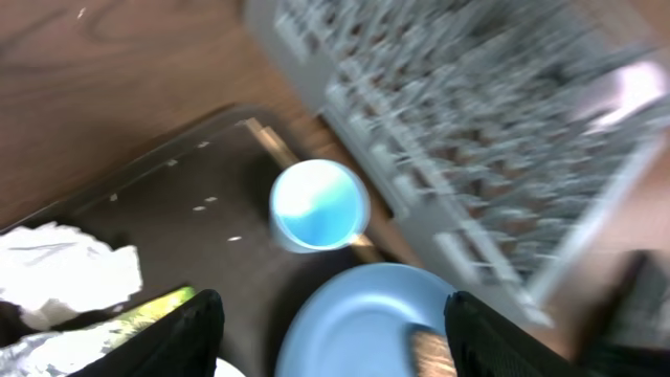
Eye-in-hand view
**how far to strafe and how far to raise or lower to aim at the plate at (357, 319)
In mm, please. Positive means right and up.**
[20, -192]

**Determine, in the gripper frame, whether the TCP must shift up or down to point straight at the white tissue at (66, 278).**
down

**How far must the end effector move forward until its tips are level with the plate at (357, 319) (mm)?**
175

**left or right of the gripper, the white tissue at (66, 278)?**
left

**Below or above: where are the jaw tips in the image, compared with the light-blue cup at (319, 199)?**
below

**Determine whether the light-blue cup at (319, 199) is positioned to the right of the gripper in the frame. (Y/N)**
N

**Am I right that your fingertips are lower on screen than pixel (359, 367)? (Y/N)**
N

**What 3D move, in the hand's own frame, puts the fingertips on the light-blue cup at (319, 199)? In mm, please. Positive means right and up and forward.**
[-17, -84, 225]

